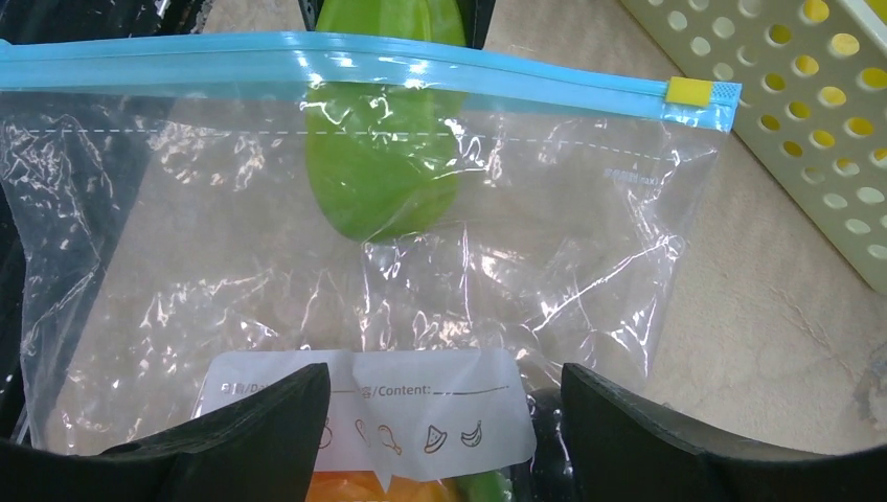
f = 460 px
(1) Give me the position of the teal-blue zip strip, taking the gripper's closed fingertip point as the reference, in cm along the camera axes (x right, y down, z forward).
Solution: (-8.3, -9.9, 0.0)
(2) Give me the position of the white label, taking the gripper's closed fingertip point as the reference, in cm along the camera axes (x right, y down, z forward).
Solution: (-0.5, 1.5, -0.6)
